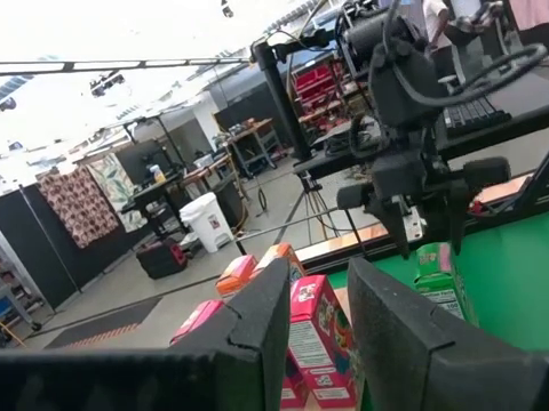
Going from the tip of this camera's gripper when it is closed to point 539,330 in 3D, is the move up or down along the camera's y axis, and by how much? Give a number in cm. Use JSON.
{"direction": "down", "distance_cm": 12.2}

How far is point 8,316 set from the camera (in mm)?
4633

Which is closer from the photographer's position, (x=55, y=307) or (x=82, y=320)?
(x=82, y=320)

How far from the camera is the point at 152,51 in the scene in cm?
517.4

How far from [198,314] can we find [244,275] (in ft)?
0.28

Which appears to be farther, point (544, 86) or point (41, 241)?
point (41, 241)

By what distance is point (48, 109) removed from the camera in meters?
5.37

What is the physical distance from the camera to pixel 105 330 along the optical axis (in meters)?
3.62

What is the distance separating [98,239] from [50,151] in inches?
57.72

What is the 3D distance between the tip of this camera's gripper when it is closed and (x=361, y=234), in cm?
75.0

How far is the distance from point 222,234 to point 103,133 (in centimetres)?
274.9

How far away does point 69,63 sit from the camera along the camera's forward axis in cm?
456.6

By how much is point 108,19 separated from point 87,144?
1841mm

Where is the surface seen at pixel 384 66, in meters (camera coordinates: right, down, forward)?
(0.106, -0.133, 0.351)

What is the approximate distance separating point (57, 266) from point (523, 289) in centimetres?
591.9

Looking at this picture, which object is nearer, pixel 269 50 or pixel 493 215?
pixel 493 215

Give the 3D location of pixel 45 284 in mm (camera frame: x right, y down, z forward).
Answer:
(-3112, 1080, 5076)

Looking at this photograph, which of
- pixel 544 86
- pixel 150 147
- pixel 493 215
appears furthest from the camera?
pixel 150 147

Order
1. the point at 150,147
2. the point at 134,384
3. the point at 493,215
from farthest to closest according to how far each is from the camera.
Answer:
the point at 150,147 → the point at 493,215 → the point at 134,384

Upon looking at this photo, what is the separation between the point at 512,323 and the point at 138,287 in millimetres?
4467

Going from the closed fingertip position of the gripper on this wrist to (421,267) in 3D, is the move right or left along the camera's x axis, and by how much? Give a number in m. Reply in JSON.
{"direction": "right", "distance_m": 0.150}

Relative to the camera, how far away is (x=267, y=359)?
6.6 cm

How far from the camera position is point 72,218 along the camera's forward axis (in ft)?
18.28

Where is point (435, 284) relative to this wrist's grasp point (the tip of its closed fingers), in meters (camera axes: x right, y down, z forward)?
(0.156, 0.064, 0.274)

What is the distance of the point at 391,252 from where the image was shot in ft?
2.31

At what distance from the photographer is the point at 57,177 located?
555.7cm

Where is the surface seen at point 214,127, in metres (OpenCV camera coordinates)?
(-0.941, -1.233, 5.877)
